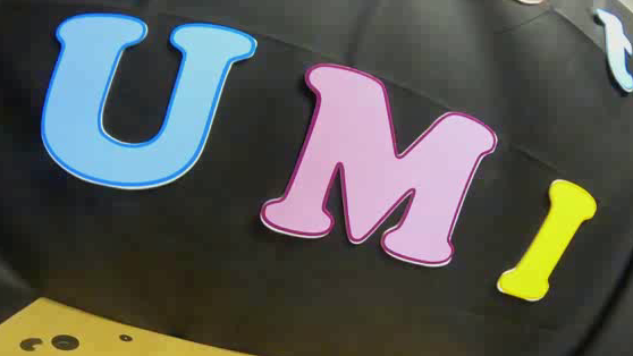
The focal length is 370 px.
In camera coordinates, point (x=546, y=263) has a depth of 0.650 m.
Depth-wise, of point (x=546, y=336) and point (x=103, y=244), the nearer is point (x=103, y=244).
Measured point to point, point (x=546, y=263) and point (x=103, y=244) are 0.890 m apart.
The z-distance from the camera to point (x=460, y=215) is 0.616 m.
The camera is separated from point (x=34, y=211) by 0.533 m.
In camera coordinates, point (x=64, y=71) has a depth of 0.475 m.
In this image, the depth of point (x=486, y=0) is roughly 0.556 m.
